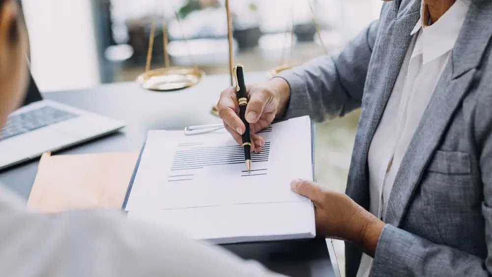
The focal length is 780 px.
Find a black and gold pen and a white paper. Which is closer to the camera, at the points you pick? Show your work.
Black and gold pen: pixel (243, 111), depth ≈ 100.6 cm
White paper: pixel (226, 184), depth ≈ 88.8 cm
Depths: 88.8 < 100.6
Closer to the camera: white paper
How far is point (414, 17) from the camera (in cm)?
97.2
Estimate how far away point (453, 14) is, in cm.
87.9
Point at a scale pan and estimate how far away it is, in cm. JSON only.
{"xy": [170, 78], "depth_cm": 128.8}
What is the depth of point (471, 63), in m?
0.821
